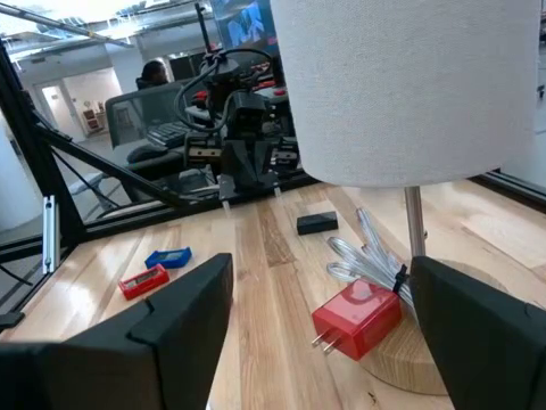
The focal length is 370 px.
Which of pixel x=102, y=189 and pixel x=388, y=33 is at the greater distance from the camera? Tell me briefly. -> Out of pixel x=102, y=189 and pixel x=388, y=33, the one further from the camera is pixel x=102, y=189.
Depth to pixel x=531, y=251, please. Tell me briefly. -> In this image, the depth of pixel x=531, y=251 is roughly 15.7 inches.
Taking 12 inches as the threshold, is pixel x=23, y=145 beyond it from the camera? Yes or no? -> Yes.
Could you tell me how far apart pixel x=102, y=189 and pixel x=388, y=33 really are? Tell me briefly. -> The actual distance between pixel x=102, y=189 and pixel x=388, y=33 is close to 30.7 inches.
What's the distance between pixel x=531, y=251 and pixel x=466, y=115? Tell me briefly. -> The estimated distance from pixel x=466, y=115 to pixel x=531, y=251 is 11.7 inches.
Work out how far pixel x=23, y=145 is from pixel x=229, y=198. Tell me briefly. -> From pixel x=23, y=145 to pixel x=229, y=198 it is 15.1 inches.
